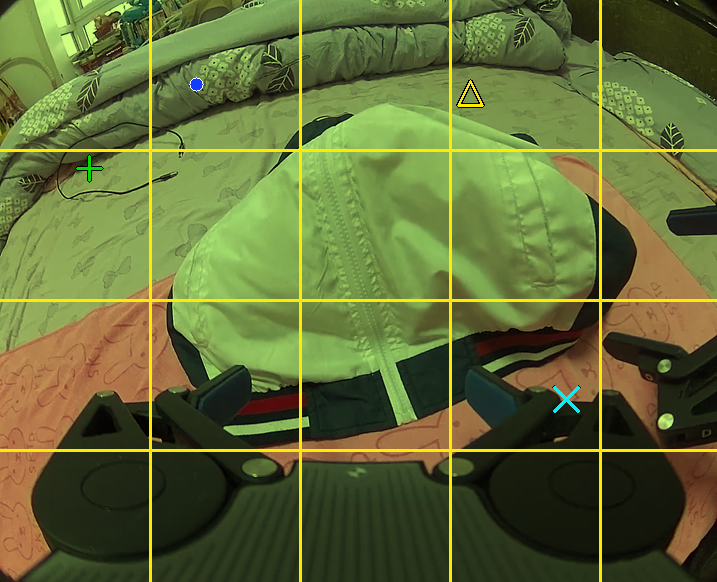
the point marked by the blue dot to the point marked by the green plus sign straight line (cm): 34.5
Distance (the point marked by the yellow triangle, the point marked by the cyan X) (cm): 63.7
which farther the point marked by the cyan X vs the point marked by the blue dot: point marked by the blue dot
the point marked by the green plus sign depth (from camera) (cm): 58.2
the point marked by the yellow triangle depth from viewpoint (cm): 60.6
